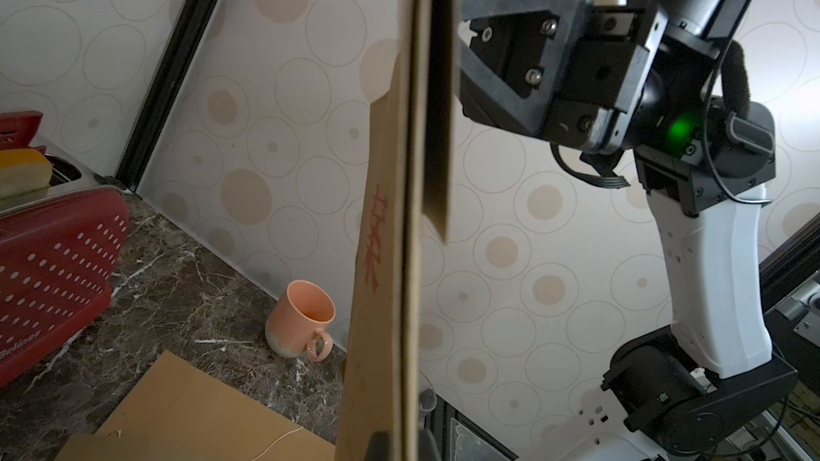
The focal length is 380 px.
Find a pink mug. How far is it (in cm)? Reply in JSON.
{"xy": [303, 320], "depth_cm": 58.7}
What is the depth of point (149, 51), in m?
0.634
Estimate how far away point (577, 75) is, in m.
0.189
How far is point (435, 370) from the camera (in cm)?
80.2
